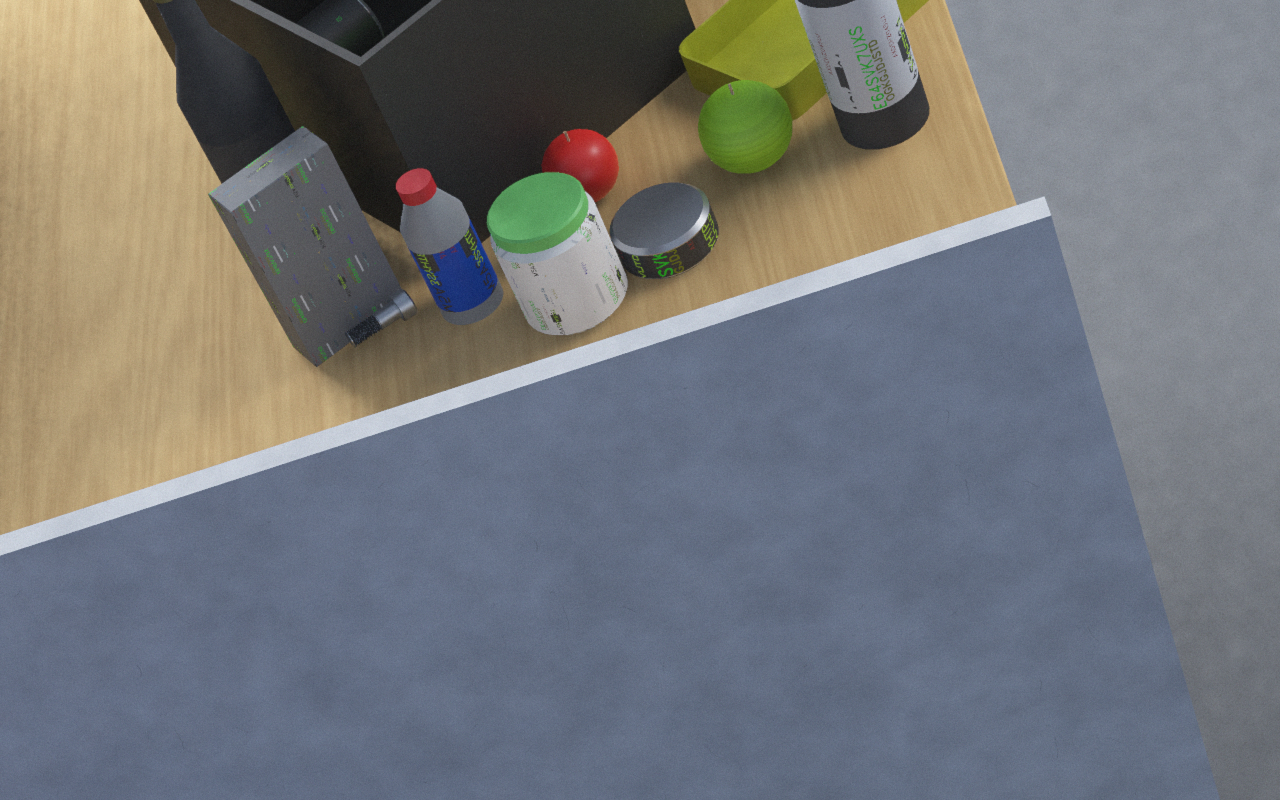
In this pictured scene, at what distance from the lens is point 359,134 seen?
2.342 meters

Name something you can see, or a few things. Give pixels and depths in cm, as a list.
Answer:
- can [664,230]: 226.8 cm
- box [306,243]: 227.9 cm

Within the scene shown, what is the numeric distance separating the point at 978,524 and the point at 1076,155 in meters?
1.525

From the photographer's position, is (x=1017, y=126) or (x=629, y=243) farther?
(x=1017, y=126)

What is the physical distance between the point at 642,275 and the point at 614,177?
0.383 feet

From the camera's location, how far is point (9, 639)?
196.9cm

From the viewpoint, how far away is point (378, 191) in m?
2.404

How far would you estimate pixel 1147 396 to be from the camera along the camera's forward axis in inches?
123.42

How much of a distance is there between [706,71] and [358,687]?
0.661 meters

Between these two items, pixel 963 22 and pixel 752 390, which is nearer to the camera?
pixel 752 390

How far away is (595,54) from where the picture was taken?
7.842ft

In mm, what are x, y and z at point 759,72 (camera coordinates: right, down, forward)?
(103, -282, 2427)

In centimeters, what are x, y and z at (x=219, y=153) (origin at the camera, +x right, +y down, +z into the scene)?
(-35.0, -20.5, 234.8)

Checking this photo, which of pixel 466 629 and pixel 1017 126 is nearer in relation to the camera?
pixel 466 629

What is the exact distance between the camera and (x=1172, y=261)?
10.732 ft

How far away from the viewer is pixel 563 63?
93.34 inches

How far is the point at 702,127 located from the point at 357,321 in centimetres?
32.8

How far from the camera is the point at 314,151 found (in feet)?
7.367
